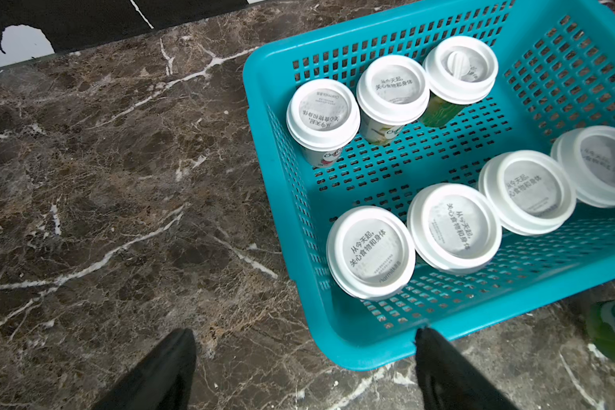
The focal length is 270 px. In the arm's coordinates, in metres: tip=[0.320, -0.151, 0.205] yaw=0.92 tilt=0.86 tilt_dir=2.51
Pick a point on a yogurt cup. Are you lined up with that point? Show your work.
Yogurt cup: pixel (323, 109)
Going straight down, the gripper lands at: (307, 325)
Offset right in the image ≈ 0.016 m
Offset up in the image ≈ 0.180 m
Image right, in the arm's axes = (cos(yaw), sin(yaw)) = (cos(0.92), sin(0.92)) = (0.606, 0.796)
Image up, in the arm's axes = (-sin(yaw), cos(yaw)) = (-0.796, 0.606)
Move = offset right × image right + offset up × image up = 0.016 × (0.606, 0.796) + 0.180 × (-0.796, 0.606) = (-0.134, 0.122) m
Target = tip + move = (0.320, -0.151) + (-0.134, 0.122) = (0.186, -0.029) m
Length of the move = √((-0.134)² + 0.122²) = 0.181 m
Lined up (within 0.02 m)? 0.181 ≥ 0.02, so no
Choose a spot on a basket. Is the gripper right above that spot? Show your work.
Basket: pixel (581, 74)
Going straight down, the gripper lands at: (307, 325)
Offset right in the image ≈ 0.287 m
Offset up in the image ≈ 0.219 m
Image right, in the arm's axes = (cos(yaw), sin(yaw)) = (cos(0.92), sin(0.92)) = (0.606, 0.796)
Image up, in the arm's axes = (-sin(yaw), cos(yaw)) = (-0.796, 0.606)
Move = offset right × image right + offset up × image up = 0.287 × (0.606, 0.796) + 0.219 × (-0.796, 0.606) = (0.000, 0.361) m
Target = tip + move = (0.320, -0.151) + (0.000, 0.361) = (0.320, 0.210) m
Length of the move = √(0.000² + 0.361²) = 0.361 m
Lined up (within 0.02 m)? 0.361 ≥ 0.02, so no
